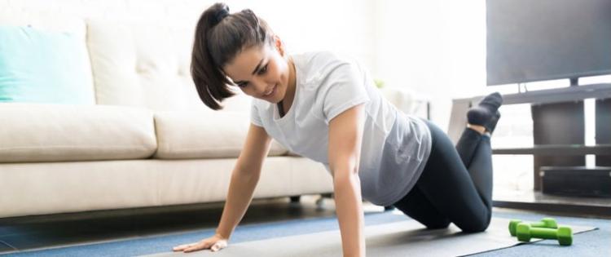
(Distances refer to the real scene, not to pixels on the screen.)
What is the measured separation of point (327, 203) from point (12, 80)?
1598mm

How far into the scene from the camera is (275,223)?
2.08 m

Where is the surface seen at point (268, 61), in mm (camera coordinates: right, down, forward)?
(-72, -130, 1071)

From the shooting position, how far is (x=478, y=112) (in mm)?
1714

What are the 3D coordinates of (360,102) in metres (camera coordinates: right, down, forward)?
(0.11, -0.05, 1.08)

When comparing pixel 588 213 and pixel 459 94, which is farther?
pixel 459 94

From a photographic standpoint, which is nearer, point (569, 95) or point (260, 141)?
point (260, 141)

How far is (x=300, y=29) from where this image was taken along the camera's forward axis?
11.4ft

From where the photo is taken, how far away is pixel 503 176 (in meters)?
3.20

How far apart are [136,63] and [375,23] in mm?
1953

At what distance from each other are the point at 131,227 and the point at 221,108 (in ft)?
3.61

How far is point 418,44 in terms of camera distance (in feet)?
12.1

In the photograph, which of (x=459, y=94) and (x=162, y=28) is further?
(x=459, y=94)

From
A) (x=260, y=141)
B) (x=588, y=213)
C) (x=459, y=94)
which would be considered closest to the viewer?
(x=260, y=141)

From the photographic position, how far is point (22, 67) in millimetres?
2105

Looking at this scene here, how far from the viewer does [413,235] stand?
1642mm

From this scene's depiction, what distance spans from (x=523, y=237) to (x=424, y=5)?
7.97 ft

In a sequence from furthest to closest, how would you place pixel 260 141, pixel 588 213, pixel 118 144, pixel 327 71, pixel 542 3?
pixel 542 3 → pixel 588 213 → pixel 118 144 → pixel 260 141 → pixel 327 71

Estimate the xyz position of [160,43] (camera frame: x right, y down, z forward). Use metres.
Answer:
(-0.69, -0.40, 2.61)

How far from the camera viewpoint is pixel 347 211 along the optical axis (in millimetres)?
988

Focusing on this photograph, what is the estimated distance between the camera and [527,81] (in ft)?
8.75

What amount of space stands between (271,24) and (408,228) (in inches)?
73.4

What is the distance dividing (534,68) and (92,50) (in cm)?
205
